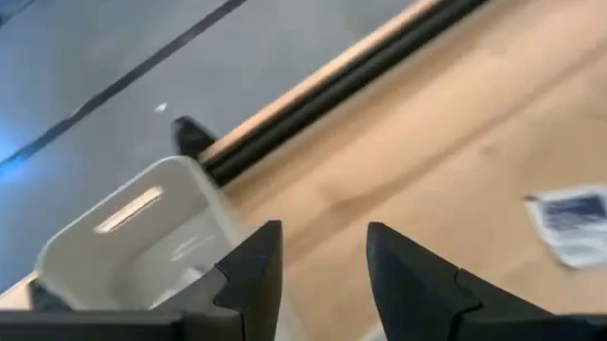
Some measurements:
> How far from the tips of my gripper is the small white packet seen at (584, 226)? Measure in centimetres.
Measured at the fingertips, my distance to the small white packet seen at (584, 226) is 21.6 cm.
